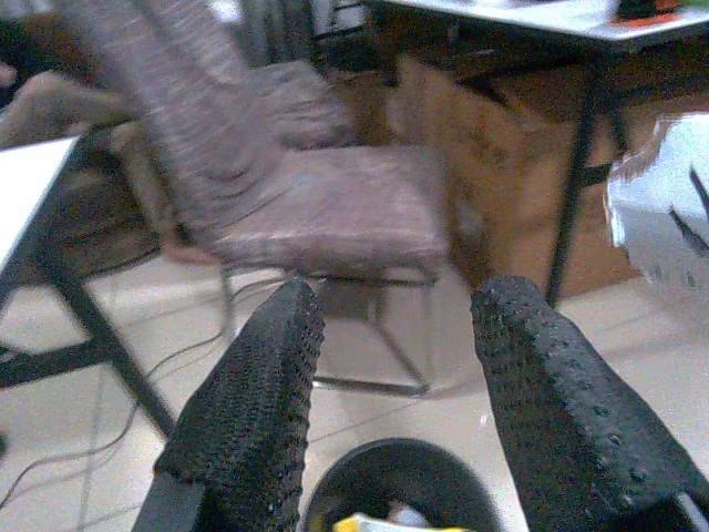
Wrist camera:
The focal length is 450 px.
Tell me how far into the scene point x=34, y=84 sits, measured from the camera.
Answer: The camera is 101.3 cm from point x=34, y=84.
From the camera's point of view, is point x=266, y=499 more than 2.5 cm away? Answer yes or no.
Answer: yes
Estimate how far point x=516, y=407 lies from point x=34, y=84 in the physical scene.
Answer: roughly 128.4 cm
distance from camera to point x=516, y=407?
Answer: Close to 7.9 cm.
